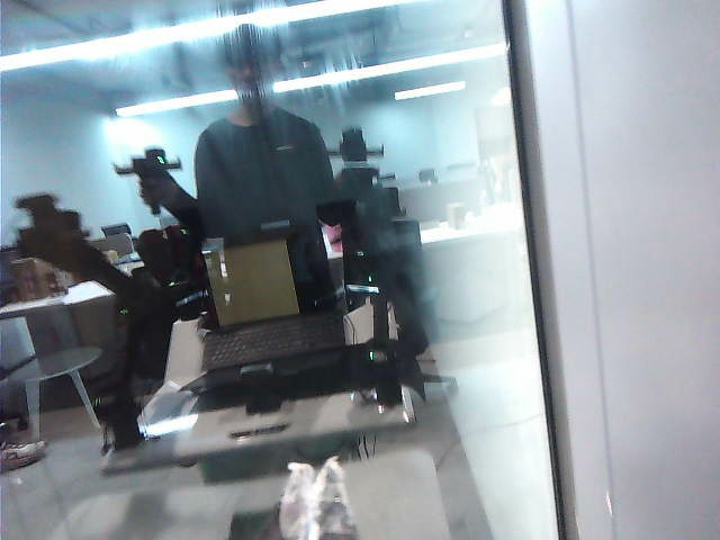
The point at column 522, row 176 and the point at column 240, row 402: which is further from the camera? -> the point at column 240, row 402
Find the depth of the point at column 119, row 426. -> 116.8 centimetres
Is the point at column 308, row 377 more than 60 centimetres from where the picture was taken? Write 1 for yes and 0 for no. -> 1
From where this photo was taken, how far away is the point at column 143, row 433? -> 121.1 centimetres
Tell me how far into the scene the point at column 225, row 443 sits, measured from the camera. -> 112.7 centimetres
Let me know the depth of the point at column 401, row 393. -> 118.4 centimetres
